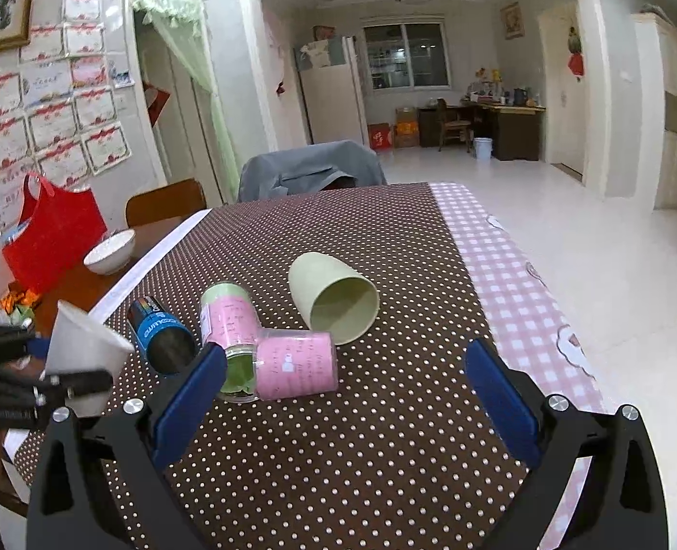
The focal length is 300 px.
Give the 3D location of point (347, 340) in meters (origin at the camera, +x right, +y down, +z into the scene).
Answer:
(0.010, 0.070, 0.311)

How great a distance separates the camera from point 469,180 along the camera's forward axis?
2690 mm

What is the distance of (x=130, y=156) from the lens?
3.806 ft

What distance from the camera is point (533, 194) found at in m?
2.221

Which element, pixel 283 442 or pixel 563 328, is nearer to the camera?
pixel 283 442

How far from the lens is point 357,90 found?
3.171 metres

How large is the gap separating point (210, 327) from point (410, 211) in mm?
425

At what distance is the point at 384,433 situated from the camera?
0.218 meters

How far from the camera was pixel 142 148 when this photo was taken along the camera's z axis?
1.244 metres

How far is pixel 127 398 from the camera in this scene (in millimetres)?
270

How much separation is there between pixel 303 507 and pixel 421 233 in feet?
1.368

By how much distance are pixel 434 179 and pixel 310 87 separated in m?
1.954

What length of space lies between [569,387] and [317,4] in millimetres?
4945

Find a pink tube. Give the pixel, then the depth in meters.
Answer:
(296, 366), 0.234 meters

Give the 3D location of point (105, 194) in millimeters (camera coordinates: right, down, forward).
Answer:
(-1076, -353, 1027)

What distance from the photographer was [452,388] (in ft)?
0.783

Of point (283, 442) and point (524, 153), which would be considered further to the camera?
point (524, 153)

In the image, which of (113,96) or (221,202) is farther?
(221,202)
